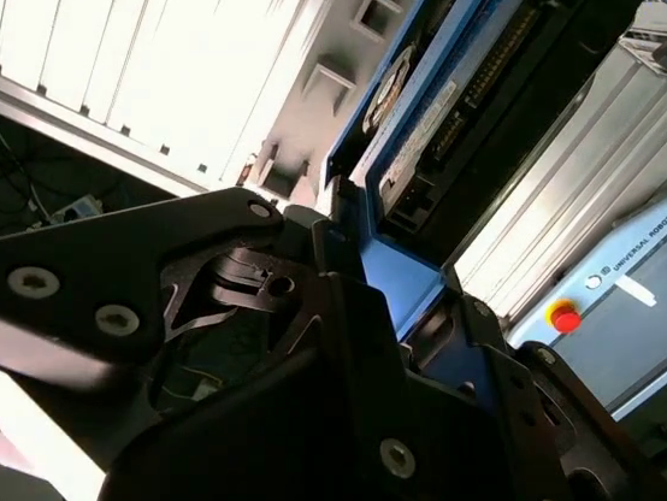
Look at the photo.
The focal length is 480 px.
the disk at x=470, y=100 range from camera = 11.9 centimetres.
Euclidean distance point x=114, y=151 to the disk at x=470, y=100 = 43.8 centimetres.
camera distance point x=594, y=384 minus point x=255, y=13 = 17.6 centimetres.
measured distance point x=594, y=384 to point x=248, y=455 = 64.5 centimetres.
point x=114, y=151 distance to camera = 47.3 centimetres.
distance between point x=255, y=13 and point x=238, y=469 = 42.7 centimetres.
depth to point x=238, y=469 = 6.1 centimetres.
